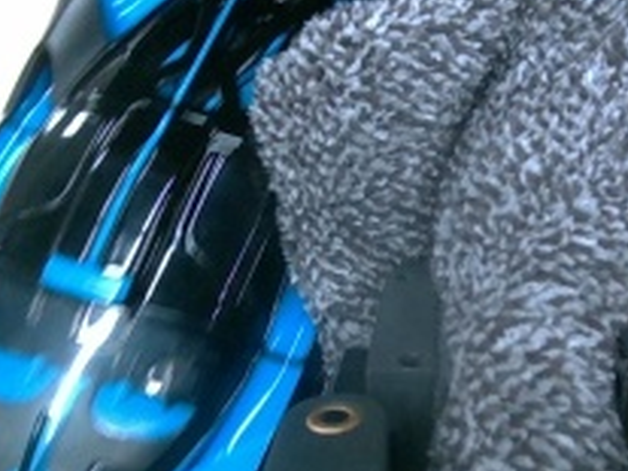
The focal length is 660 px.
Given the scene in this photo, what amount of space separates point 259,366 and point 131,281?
0.02m

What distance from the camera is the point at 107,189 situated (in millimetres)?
103

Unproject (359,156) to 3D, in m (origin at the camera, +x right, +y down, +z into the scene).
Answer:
(0.006, -0.010, 0.083)

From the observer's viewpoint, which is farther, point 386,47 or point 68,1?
point 68,1

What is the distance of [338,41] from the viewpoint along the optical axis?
0.274ft

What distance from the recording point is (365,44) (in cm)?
8.2

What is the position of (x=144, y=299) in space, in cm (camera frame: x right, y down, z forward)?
(-2.3, 0.9, 9.9)

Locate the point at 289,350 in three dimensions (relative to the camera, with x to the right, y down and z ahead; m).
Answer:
(-0.003, 0.016, 0.091)

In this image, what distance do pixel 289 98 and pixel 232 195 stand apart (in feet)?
0.06

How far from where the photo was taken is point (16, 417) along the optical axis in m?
0.10

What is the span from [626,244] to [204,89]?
0.231ft

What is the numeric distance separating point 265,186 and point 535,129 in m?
0.04

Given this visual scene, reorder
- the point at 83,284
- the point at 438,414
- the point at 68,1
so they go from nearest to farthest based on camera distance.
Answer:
the point at 438,414 → the point at 83,284 → the point at 68,1

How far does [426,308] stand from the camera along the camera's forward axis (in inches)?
3.16

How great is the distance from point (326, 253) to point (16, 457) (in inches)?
2.04

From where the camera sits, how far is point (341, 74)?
8.3cm

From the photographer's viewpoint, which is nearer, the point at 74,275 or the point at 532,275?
the point at 532,275

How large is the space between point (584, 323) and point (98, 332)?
66mm

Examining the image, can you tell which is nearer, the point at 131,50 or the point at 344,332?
the point at 344,332

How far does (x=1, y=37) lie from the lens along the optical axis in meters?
0.16

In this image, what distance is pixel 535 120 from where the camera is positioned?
7.8 cm

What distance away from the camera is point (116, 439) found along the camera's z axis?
9.7 centimetres

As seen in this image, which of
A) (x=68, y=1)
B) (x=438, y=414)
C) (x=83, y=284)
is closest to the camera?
(x=438, y=414)
